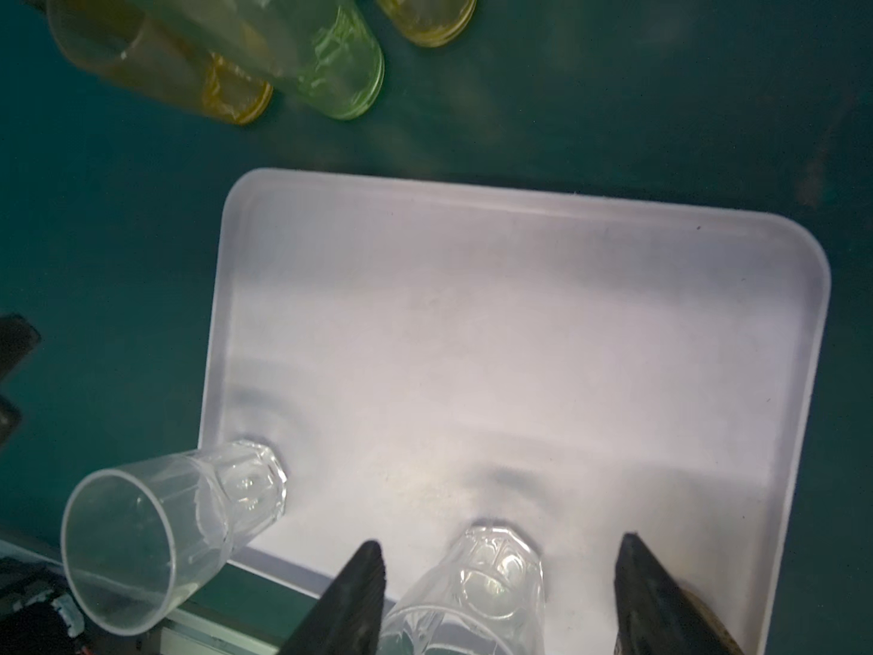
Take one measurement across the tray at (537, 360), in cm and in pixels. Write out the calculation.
True span ≈ 38.7 cm
Opposite edges: (203, 409), (795, 471)
Span in the image = √((795 − 203)² + (471 − 409)²) = 595 px
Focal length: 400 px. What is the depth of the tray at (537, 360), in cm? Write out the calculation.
Depth = focal length × true span / span in the image = 400 × 38.7 / 595 = 26.0 cm
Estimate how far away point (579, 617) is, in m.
0.244
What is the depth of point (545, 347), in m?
0.246
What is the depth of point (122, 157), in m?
0.335
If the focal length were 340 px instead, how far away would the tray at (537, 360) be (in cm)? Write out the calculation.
Depth = focal length × true span / span in the image = 340 × 38.7 / 595 = 22.1 cm
